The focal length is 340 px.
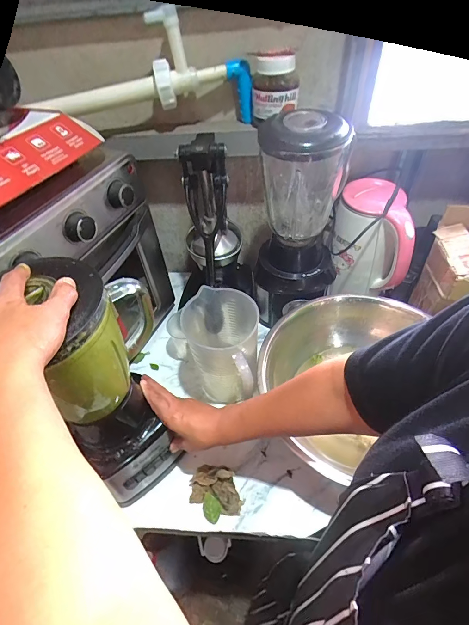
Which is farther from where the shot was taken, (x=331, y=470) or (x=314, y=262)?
(x=314, y=262)

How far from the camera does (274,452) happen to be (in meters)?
0.594

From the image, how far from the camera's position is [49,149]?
440 millimetres

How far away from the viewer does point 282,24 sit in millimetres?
530

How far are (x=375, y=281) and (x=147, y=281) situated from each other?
495 mm

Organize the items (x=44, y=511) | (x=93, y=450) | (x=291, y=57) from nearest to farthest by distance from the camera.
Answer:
1. (x=44, y=511)
2. (x=93, y=450)
3. (x=291, y=57)

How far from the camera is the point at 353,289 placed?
765mm

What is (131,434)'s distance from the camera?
513 millimetres

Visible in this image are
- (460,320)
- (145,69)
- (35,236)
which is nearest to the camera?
(460,320)

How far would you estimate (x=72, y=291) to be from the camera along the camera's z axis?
322 mm

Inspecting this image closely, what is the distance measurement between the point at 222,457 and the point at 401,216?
55.4 cm

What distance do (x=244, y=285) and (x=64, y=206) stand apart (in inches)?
18.72

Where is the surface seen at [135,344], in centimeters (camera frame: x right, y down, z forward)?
(-13.9, 4.5, 47.1)

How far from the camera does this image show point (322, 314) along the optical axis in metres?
0.666

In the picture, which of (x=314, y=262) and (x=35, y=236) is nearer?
(x=35, y=236)

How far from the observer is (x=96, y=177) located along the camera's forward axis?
496 millimetres

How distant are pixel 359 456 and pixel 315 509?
11.1 cm

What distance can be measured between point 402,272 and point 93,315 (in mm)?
615

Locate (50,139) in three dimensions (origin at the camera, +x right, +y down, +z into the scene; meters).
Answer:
(-0.245, -0.230, 0.446)

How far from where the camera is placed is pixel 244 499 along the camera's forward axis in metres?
0.550

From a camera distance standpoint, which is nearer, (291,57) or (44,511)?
(44,511)

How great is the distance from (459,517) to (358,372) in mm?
181

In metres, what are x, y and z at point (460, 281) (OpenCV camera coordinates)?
(0.379, -0.051, 0.562)
